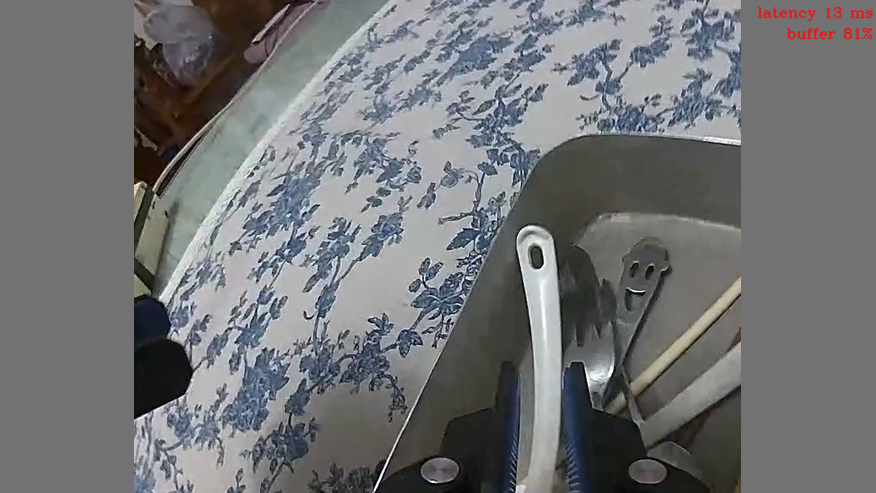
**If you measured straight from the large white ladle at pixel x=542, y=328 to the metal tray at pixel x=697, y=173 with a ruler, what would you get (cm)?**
The distance of the large white ladle at pixel x=542, y=328 from the metal tray at pixel x=697, y=173 is about 10.0 cm.

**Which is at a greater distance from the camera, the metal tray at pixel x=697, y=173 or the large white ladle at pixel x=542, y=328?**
When the metal tray at pixel x=697, y=173 and the large white ladle at pixel x=542, y=328 are compared by camera distance, the farther is the metal tray.

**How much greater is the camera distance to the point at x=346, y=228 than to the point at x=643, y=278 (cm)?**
Behind the point at x=643, y=278, at a greater camera distance, sits the point at x=346, y=228, by 14.4 cm.

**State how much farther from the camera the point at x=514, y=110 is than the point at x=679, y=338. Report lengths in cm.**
The depth of the point at x=514, y=110 exceeds that of the point at x=679, y=338 by 14.5 cm.

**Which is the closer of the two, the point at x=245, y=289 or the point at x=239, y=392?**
Between the point at x=245, y=289 and the point at x=239, y=392, the one closer to the camera is the point at x=239, y=392.

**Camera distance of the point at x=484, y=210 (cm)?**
The point at x=484, y=210 sits 27.6 cm from the camera.

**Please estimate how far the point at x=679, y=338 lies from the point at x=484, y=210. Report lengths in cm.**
distance from the point at x=679, y=338 to the point at x=484, y=210 is roughly 13.8 cm

